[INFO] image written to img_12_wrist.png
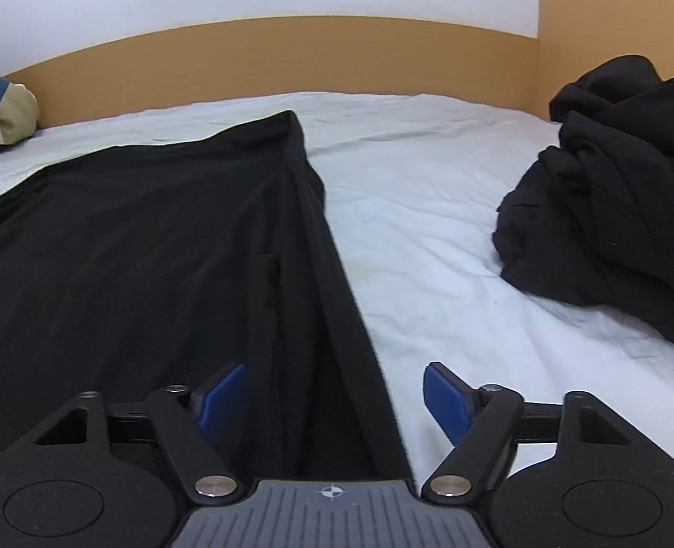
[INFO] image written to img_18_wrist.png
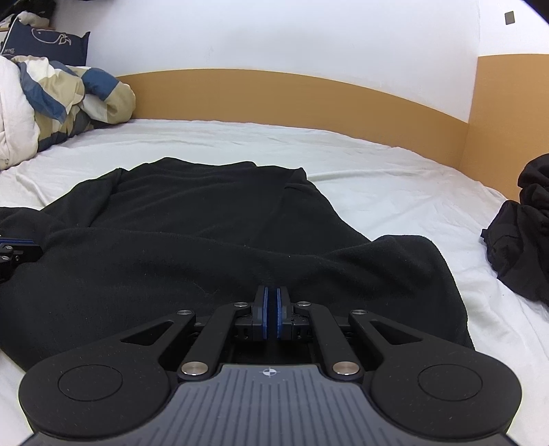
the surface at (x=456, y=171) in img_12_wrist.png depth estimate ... 0.445 meters.
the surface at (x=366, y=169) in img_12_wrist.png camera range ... 0.441 meters.
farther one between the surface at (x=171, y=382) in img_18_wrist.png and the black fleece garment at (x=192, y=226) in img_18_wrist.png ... The black fleece garment at (x=192, y=226) in img_18_wrist.png.
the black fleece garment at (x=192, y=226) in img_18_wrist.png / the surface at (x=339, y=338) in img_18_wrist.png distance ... 0.217 meters.
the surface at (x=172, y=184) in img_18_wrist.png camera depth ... 0.361 meters.
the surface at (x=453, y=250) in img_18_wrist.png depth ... 0.297 meters.
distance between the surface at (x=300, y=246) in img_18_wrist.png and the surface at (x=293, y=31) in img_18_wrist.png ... 0.949 meters.
